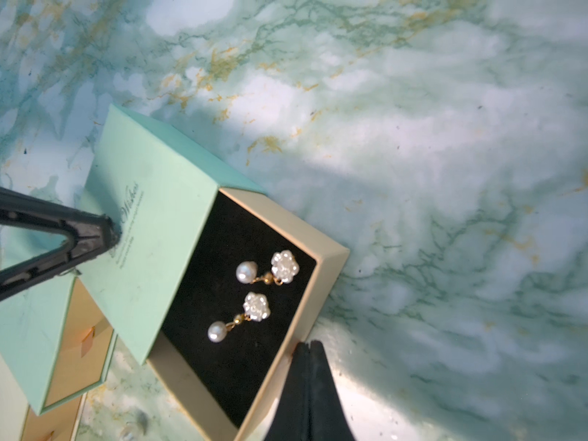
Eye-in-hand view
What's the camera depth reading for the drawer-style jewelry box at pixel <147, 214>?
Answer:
11.9 centimeters.
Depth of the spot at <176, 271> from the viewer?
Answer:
10.9 centimeters.
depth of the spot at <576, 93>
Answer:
8.1 centimeters.
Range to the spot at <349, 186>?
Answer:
11.2 centimeters.
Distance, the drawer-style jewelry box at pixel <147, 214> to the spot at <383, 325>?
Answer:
11.7 centimeters.
